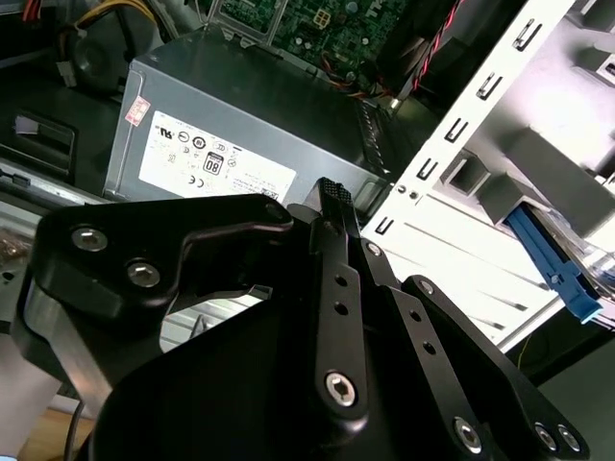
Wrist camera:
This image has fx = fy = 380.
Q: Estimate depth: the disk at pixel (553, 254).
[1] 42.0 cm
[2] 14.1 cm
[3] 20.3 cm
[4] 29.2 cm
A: 4
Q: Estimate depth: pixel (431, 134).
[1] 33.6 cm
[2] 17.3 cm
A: 2
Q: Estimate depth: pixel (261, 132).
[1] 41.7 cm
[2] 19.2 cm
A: 2
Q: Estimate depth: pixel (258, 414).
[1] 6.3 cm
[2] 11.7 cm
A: 1
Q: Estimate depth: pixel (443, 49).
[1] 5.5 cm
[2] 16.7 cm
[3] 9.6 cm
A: 2
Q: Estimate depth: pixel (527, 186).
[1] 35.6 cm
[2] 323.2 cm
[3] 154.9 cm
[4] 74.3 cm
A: 1
